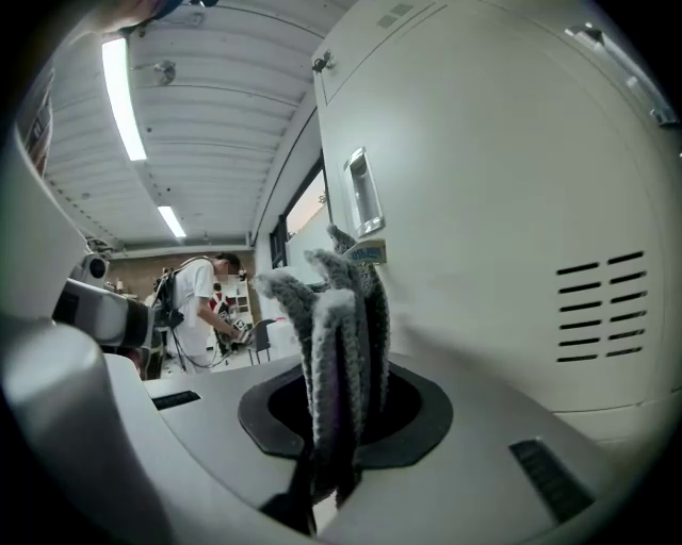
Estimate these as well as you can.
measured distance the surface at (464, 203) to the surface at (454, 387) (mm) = 142
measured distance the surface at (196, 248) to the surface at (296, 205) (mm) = 2996
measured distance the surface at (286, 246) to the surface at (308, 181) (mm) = 1217
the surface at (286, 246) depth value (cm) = 277.4
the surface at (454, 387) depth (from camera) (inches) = 3.9
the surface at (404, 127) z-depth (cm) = 11.8
